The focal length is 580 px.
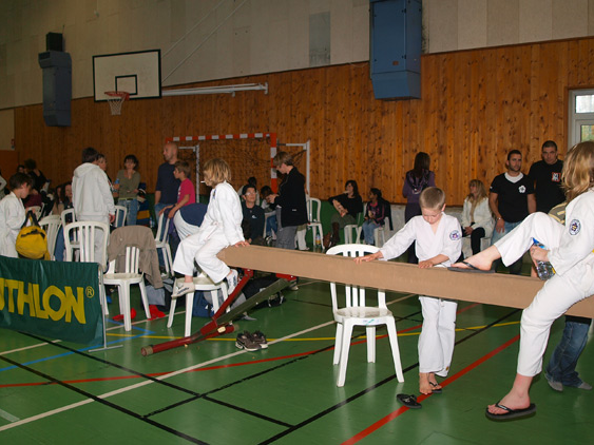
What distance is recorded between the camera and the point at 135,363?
4.47 metres

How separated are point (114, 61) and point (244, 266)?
10095mm

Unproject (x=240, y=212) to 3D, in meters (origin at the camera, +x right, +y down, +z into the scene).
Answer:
(-0.47, -0.08, 4.78)

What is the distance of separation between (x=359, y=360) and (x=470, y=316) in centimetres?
189

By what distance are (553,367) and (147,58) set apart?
1078cm

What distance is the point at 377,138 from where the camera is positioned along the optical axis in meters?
10.9

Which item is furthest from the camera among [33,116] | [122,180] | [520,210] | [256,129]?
[33,116]

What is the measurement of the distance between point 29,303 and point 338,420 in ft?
10.2

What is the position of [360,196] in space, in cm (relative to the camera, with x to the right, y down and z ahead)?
(114, -47, 1057)

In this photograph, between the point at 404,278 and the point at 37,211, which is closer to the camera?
the point at 404,278

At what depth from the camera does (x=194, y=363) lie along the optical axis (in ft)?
14.7

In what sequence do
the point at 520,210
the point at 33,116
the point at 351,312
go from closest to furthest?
the point at 351,312, the point at 520,210, the point at 33,116

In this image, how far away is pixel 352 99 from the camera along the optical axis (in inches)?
439

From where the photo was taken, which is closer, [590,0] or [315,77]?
[590,0]

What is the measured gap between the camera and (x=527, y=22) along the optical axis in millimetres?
9179

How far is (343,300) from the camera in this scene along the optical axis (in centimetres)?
678

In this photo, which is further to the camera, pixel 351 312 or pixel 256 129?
pixel 256 129

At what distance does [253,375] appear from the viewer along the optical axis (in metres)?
4.22

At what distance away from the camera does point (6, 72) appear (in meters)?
18.2

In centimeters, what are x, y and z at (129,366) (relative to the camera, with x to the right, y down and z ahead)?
(-128, 110, 439)

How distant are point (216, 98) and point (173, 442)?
36.0 feet

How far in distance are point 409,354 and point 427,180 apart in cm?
291

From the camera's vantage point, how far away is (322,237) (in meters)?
11.3
